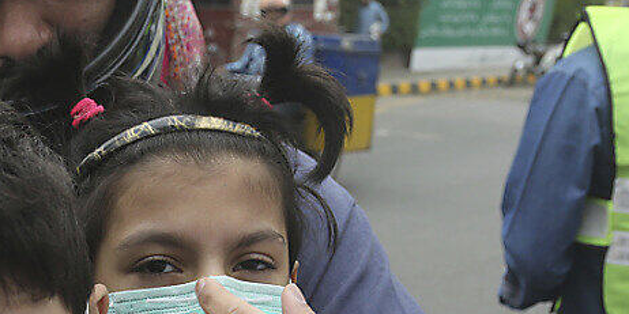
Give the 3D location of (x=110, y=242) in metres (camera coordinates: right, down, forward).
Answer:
(-0.27, 0.11, 1.17)

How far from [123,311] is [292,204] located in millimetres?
294

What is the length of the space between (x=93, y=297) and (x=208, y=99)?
393mm

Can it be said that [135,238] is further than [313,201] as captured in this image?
No

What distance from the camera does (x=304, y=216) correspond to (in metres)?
1.32

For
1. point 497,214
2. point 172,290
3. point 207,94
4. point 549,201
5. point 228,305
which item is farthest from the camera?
point 497,214

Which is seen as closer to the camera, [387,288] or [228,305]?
[228,305]

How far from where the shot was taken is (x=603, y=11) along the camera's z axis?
7.01ft

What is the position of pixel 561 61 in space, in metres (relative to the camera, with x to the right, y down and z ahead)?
(0.55, -0.21, 2.12)

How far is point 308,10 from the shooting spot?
14.2 meters

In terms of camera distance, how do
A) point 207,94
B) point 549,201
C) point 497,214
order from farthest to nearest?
point 497,214 → point 549,201 → point 207,94

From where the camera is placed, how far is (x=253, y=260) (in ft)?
3.98

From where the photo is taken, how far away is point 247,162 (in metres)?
1.26

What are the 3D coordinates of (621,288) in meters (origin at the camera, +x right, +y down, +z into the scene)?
(0.65, 0.28, 2.03)

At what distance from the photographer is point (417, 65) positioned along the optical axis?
674 inches

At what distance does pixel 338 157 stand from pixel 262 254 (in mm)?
311

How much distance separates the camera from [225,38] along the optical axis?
12969 mm

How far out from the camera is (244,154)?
4.15ft

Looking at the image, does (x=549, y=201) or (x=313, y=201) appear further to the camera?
(x=549, y=201)

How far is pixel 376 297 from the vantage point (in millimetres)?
1276

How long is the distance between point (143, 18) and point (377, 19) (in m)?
13.3

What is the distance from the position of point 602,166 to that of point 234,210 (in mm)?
1138

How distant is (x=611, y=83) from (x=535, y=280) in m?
0.46
